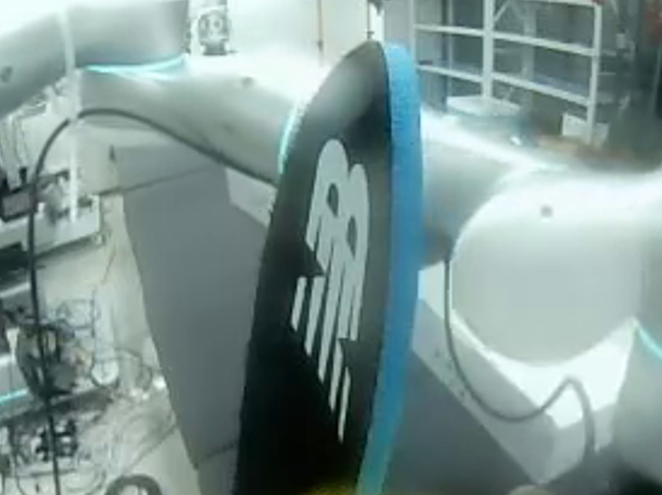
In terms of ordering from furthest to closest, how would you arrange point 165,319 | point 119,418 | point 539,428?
point 119,418
point 165,319
point 539,428

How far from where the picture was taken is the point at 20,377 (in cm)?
158.7

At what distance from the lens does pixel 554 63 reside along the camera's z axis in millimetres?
3652

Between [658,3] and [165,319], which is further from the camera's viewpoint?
[658,3]

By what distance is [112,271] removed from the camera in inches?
104.55

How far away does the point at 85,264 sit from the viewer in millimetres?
2765

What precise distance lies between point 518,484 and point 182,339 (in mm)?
590

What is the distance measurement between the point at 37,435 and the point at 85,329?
60.5cm

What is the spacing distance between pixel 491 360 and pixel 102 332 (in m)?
1.936

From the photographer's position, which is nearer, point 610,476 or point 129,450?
point 610,476

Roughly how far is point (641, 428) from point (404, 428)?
447 millimetres

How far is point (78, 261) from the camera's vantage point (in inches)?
110.18

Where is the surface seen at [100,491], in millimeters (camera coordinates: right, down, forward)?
(-771, 770, 1408)

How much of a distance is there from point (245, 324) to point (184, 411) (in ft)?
0.723

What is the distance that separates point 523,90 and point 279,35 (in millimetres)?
2184

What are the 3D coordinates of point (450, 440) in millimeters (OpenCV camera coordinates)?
(154, 247, 610)

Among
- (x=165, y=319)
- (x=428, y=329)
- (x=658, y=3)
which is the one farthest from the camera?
(x=658, y=3)

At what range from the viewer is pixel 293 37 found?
4.421 m

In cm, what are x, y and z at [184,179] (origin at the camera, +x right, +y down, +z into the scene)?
(-47.5, -22.7, 161.1)

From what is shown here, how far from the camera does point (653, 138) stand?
3.186m

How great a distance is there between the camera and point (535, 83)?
3.655 metres

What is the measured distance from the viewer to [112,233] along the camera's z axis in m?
3.075

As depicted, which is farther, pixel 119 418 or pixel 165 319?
pixel 119 418
